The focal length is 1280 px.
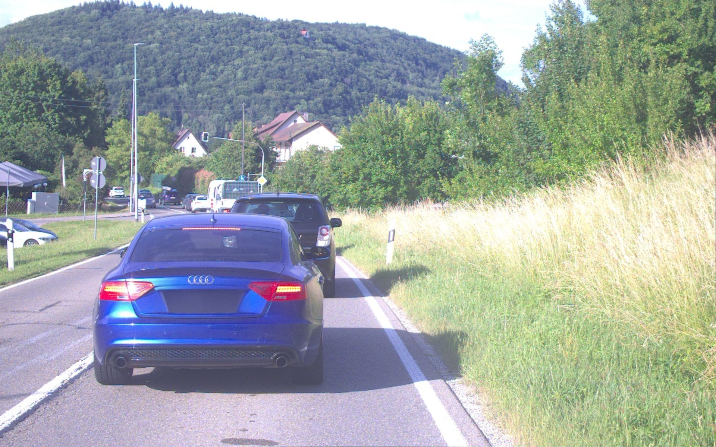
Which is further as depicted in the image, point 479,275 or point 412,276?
point 412,276

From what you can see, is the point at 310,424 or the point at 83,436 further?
the point at 310,424

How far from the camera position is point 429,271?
21858 mm

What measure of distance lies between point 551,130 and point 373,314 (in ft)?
57.7

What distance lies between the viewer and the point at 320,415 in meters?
9.03

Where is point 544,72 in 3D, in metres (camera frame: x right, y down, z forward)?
(6.07, -4.71, 41.16)

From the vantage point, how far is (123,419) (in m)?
8.93

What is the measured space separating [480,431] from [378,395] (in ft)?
4.99

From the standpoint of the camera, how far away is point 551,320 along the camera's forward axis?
13.6 meters

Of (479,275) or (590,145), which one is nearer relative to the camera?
(479,275)

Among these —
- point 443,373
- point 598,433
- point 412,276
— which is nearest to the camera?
point 598,433

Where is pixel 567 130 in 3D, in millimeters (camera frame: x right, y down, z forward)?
(5242, -2185, 31646)

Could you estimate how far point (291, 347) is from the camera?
30.8 ft

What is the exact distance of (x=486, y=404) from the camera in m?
9.39

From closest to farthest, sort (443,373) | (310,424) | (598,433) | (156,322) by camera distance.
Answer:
(598,433) → (310,424) → (156,322) → (443,373)

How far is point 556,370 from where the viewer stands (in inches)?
381

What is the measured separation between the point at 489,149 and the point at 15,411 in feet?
123

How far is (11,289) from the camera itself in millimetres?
21036

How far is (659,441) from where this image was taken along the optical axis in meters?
7.09

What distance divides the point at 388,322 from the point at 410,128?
175ft

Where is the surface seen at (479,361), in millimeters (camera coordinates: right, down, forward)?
(1093, 1254, 11325)

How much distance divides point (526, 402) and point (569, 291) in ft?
26.3

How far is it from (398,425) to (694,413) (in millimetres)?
1964
